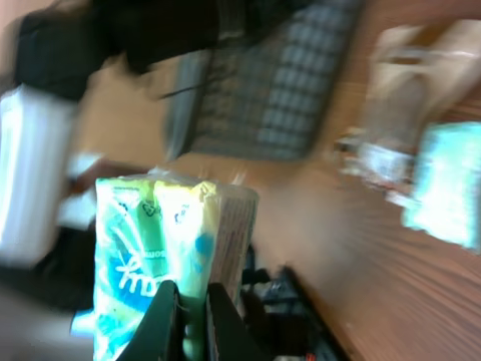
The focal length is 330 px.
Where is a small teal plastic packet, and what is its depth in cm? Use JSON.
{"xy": [464, 146], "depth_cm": 32.6}
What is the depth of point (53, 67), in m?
0.24
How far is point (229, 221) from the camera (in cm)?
10.5
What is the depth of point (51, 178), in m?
0.30
